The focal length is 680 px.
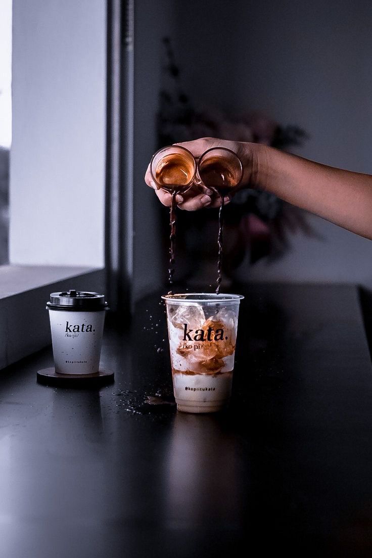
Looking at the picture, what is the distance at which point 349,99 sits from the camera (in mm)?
2672

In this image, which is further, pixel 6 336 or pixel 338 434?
pixel 6 336

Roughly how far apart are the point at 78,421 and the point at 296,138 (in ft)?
6.68

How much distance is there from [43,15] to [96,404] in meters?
1.39

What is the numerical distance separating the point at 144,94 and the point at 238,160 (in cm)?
150

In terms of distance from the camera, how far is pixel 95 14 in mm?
2031

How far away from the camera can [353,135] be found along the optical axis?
267 centimetres

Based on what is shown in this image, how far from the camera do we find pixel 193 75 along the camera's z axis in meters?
2.71

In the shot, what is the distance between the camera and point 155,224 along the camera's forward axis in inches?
103

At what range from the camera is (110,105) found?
2.07 meters

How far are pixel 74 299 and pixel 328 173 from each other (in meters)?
0.51

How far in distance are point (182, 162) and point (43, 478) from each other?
523 millimetres

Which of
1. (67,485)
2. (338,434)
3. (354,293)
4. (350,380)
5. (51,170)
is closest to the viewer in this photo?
(67,485)

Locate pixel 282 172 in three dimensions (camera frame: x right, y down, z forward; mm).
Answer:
(174, -192, 1228)

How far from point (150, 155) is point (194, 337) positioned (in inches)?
68.6

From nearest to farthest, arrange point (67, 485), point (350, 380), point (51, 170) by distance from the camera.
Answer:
point (67, 485)
point (350, 380)
point (51, 170)

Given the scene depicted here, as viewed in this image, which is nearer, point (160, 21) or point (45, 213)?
point (45, 213)

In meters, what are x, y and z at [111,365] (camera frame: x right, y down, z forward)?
(-0.14, 0.16, 1.25)

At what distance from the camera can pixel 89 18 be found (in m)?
2.03

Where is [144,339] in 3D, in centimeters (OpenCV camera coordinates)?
(-9, 14, 156)

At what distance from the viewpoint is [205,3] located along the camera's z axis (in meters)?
2.68

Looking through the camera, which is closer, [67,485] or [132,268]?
[67,485]

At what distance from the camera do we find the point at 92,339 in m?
1.10
